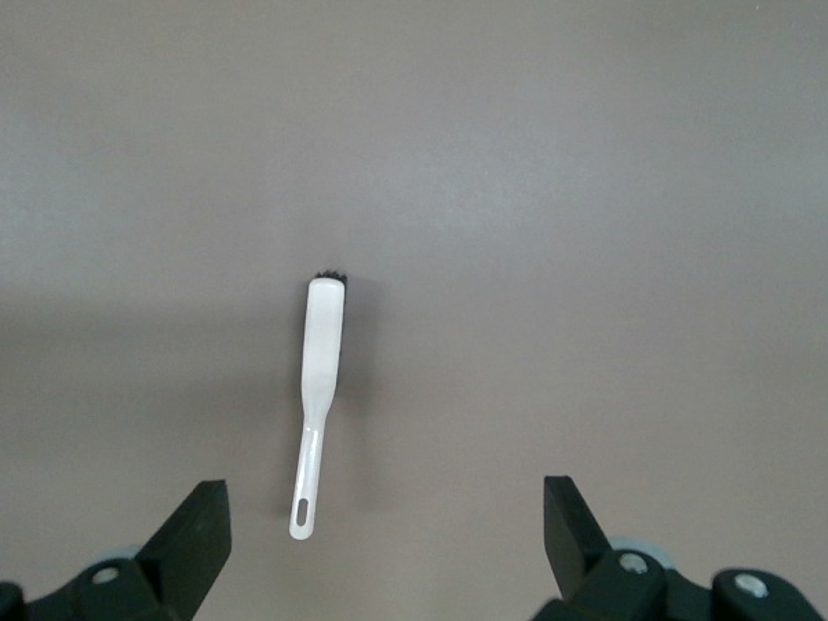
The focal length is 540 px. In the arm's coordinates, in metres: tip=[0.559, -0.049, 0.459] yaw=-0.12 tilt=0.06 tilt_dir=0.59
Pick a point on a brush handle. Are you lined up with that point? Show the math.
Brush handle: at (313, 434)
Where the gripper would land: (392, 312)
Error right in the picture ≈ -0.089 m
Error up in the picture ≈ -0.130 m
Picture right, in the arm's axes = (cos(yaw), sin(yaw)) = (cos(-0.12), sin(-0.12)) = (0.993, -0.120)
Picture up, in the arm's axes = (-sin(yaw), cos(yaw)) = (0.120, 0.993)
Move = error right * picture right + error up * picture up = -0.089 * (0.993, -0.120) + (-0.130) * (0.120, 0.993) = (-0.104, -0.118) m
Target = tip + move = (0.559, -0.049) + (-0.104, -0.118) = (0.455, -0.167) m
Distance to move = sqrt((-0.104)^2 + (-0.118)^2) = 0.157 m
Lined up (within 0.02 m)? 0.157 >= 0.02, so no
